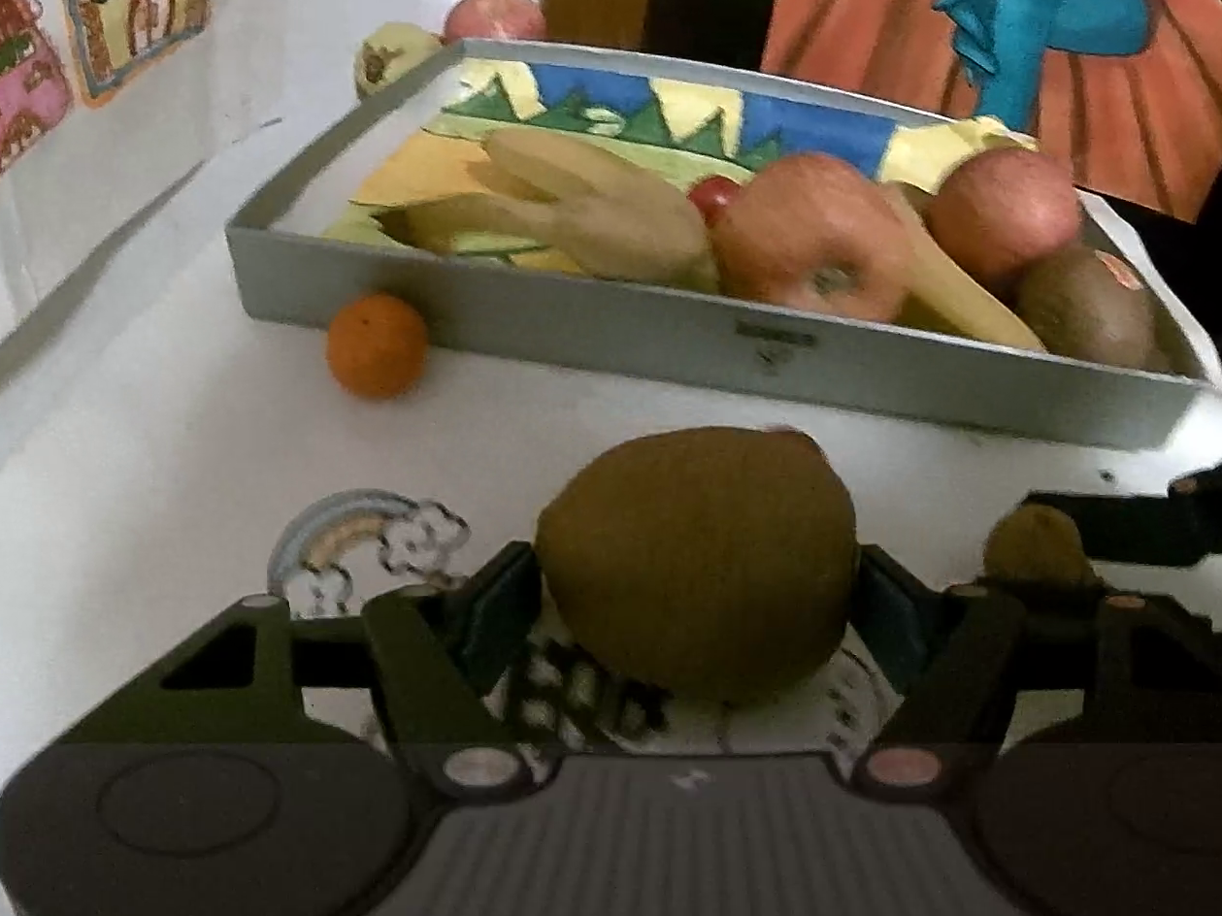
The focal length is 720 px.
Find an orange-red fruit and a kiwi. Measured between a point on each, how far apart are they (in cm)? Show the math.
Orange-red fruit: at (812, 234), depth ≈ 19.8 cm
Kiwi: at (699, 558), depth ≈ 13.0 cm
Offset across the image ≈ 8.1 cm
Depth offset = 19.8 − 13.0 = 6.8 cm
Distance = √(offset across the image² + depth offset²) = √(8.1² + 6.8²) = 10.6 cm
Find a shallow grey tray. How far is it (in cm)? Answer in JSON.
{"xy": [295, 278], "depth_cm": 20.3}
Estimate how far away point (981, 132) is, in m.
0.39
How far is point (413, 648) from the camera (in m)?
0.08
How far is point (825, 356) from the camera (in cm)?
20.8
